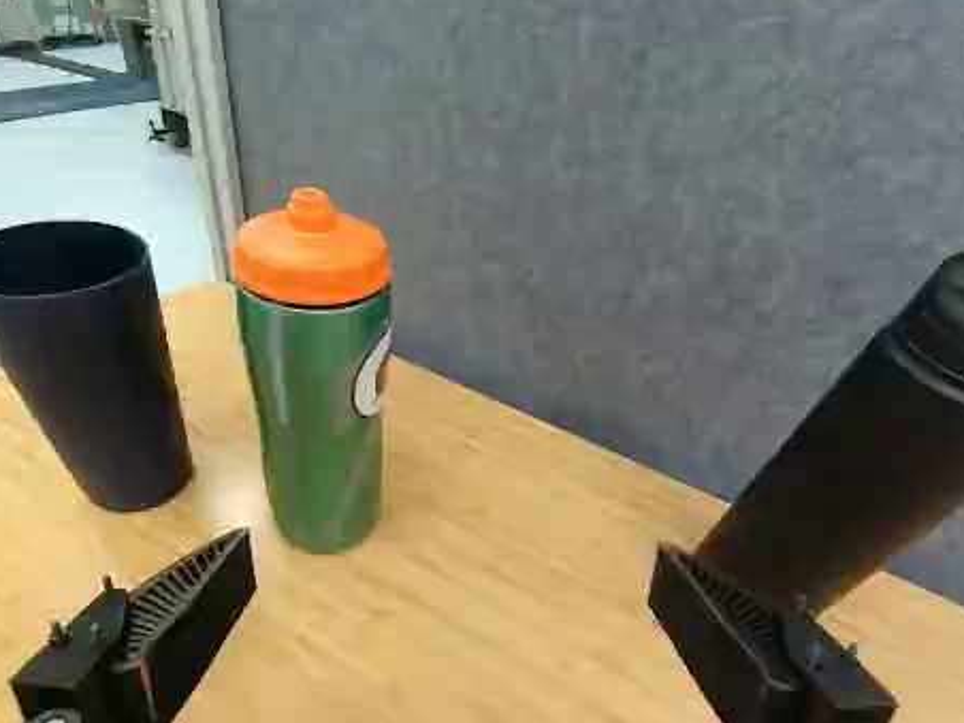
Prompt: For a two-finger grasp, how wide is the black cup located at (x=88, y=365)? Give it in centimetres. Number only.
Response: 8.7

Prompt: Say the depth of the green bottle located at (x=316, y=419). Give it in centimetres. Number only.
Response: 26.3

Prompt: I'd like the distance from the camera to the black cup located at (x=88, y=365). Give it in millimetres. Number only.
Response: 266

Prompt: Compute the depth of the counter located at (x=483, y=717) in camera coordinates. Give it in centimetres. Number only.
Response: 28.4

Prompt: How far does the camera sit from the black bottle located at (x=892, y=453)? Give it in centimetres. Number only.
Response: 21.9

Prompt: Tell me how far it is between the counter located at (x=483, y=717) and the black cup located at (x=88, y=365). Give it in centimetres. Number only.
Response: 28.7

